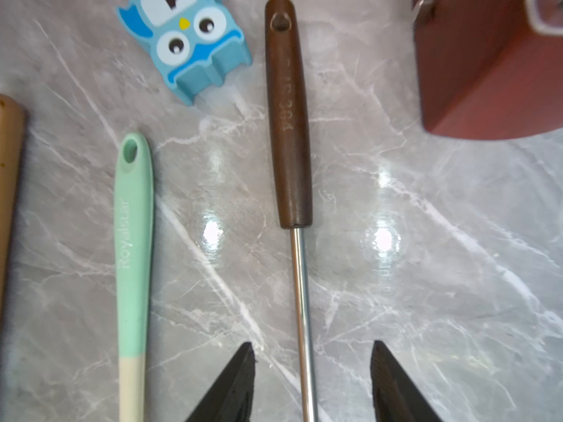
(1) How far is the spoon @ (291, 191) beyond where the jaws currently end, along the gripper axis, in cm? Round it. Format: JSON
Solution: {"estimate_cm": 6}
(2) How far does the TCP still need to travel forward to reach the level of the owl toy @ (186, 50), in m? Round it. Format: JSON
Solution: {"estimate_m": 0.09}
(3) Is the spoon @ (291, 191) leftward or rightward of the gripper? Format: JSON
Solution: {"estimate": "left"}
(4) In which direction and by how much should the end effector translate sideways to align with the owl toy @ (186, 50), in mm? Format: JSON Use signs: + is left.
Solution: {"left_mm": 67}
